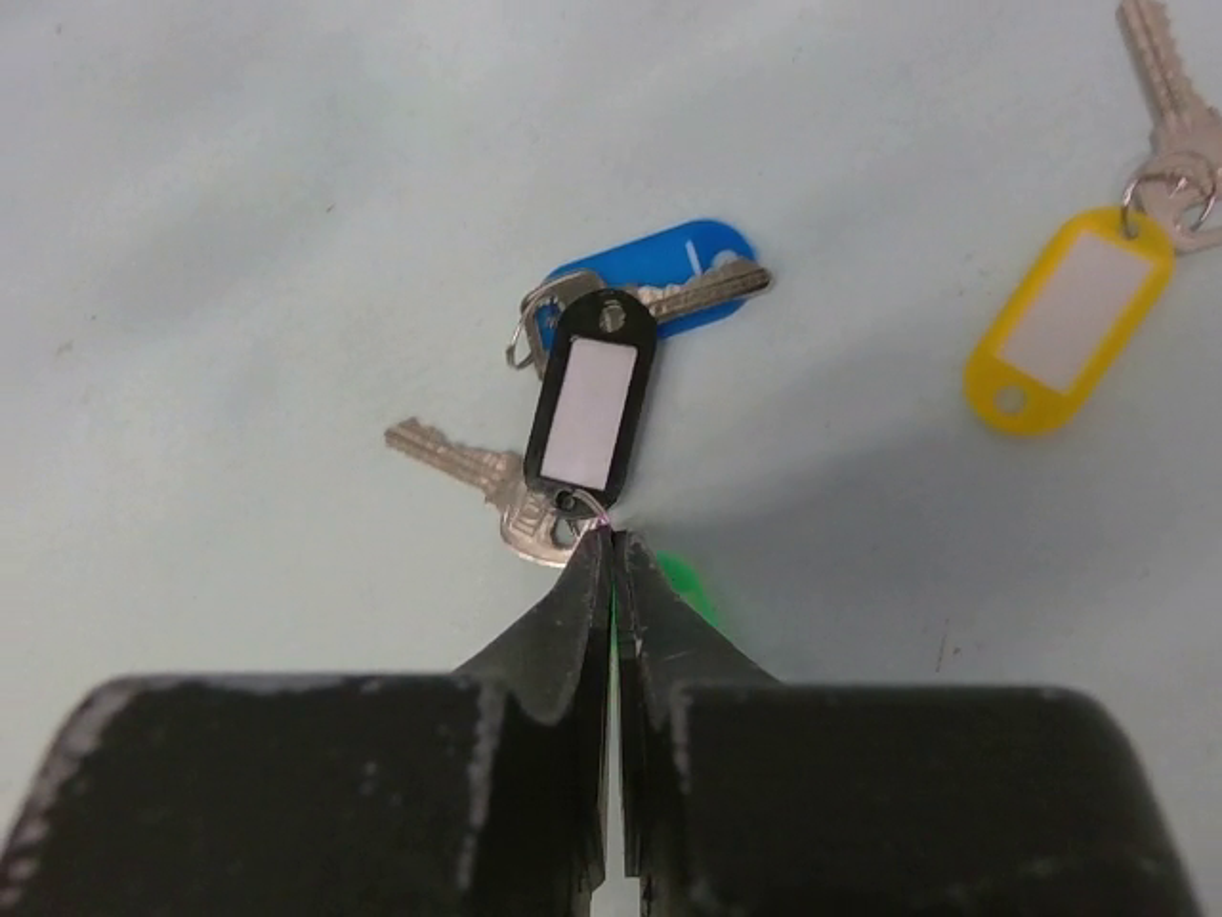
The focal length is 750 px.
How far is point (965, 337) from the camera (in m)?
0.149
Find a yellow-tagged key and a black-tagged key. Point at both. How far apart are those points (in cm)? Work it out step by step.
Yellow-tagged key: pixel (1104, 268), depth ~ 14.3 cm
Black-tagged key: pixel (596, 381), depth ~ 15.8 cm
Offset across the image ~ 10.1 cm
Depth offset = 15.8 - 14.3 = 1.5 cm
Total distance = sqrt(offset across the image**2 + depth offset**2) = sqrt(10.1**2 + 1.5**2) = 10.2 cm
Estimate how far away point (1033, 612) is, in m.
0.144
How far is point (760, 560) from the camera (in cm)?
15.2
